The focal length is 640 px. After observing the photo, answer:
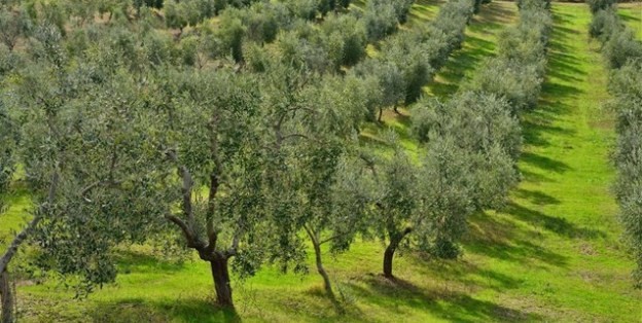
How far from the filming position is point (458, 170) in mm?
48688

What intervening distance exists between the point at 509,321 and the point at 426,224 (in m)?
8.98

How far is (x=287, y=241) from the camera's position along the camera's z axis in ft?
107

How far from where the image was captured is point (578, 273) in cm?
5672

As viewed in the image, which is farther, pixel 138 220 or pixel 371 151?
pixel 371 151

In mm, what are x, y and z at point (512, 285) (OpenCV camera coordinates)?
(16006, 10341, 53031)

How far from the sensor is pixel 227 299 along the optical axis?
118ft

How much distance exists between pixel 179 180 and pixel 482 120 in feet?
160

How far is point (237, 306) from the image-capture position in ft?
121

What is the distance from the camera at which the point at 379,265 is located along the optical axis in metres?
53.3

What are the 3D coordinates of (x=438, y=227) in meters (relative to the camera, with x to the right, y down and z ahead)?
(8.71, 4.91, 47.00)

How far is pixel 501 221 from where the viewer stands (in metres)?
67.8

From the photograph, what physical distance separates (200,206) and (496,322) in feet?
76.5

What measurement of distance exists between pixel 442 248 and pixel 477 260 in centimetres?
1093

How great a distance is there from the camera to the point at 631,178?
60406 mm

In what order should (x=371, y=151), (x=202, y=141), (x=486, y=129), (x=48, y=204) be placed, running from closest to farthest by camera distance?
(x=48, y=204), (x=202, y=141), (x=371, y=151), (x=486, y=129)

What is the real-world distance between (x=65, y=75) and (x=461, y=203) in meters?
30.5

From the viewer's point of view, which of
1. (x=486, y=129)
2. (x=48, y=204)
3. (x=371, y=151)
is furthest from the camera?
(x=486, y=129)

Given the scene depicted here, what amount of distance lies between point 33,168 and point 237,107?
9364 millimetres

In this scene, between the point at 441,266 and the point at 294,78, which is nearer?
the point at 294,78

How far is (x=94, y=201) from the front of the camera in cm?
2316

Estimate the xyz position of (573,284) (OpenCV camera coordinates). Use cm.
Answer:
(2154, 1049, 5422)

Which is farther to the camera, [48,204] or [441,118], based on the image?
[441,118]
